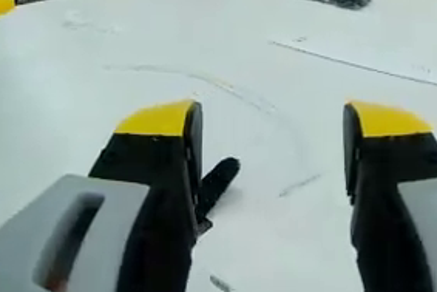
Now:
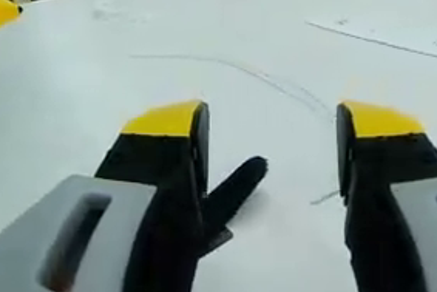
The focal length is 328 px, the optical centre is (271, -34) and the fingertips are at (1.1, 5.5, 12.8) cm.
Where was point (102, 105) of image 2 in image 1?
[77, 114]
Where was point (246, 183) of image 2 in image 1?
[221, 180]
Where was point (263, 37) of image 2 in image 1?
[228, 52]
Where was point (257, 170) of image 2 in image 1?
[230, 169]
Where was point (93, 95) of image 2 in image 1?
[66, 103]
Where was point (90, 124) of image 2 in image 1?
[65, 130]
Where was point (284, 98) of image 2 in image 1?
[250, 108]
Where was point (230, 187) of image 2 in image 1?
[209, 185]
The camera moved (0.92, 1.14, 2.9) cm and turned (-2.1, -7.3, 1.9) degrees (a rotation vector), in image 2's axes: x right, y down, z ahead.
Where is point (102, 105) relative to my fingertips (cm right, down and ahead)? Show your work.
Match in image 1: (77, 114)
Lens distortion: too large to triangulate
Depth ≈ 23.0 cm
Right of the camera ≈ -14.1 cm
Down from the camera ≈ 11.6 cm
From the fingertips = (right, down, depth) - fingertips = (-14.1, 11.6, 23.0) - (1.1, 5.5, 12.8) = (-15.2, 6.1, 10.2) cm
Would closing now pinch that exact spot? no
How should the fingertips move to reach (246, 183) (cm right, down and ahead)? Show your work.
Match in image 1: (221, 180)
Lens distortion: too large to triangulate
Depth ≈ 15.0 cm
Right of the camera ≈ -1.4 cm
Down from the camera ≈ 11.8 cm
From the fingertips = (right, down, depth) - fingertips = (-1.4, 11.8, 15.0) - (1.1, 5.5, 12.8) = (-2.5, 6.3, 2.2) cm
Would closing now pinch that exact spot? no
